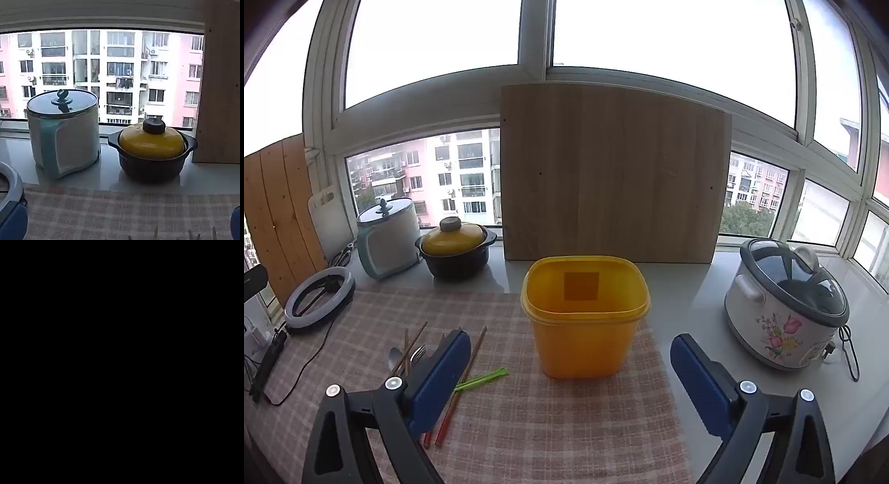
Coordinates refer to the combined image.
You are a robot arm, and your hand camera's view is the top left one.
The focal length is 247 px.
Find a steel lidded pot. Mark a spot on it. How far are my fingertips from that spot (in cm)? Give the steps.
Where the fingertips would meet: at (125, 200), depth ≈ 13.1 cm
Steel lidded pot: at (63, 130), depth ≈ 49.1 cm
Ahead = object depth - fingertip depth = 49.1 - 13.1 = 36.0 cm
Right of the fingertips ≈ -12.6 cm
Down from the fingertips ≈ -4.5 cm
Straight-line distance = sqrt(ahead^2 + right^2 + down^2) = sqrt(36.0^2 + (-12.6)^2 + (-4.5)^2) = 38.4 cm
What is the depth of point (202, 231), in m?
0.412
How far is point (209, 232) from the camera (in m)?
0.409
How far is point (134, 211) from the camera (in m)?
0.460
